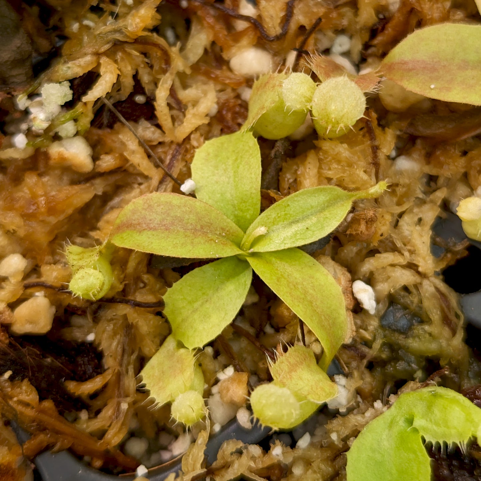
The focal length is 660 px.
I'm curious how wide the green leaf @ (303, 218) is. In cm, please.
It measures about 0.6 cm.
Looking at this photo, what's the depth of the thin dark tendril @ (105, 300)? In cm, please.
I'd say 7.8 cm.
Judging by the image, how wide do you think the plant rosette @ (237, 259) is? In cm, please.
Around 3.5 cm across.
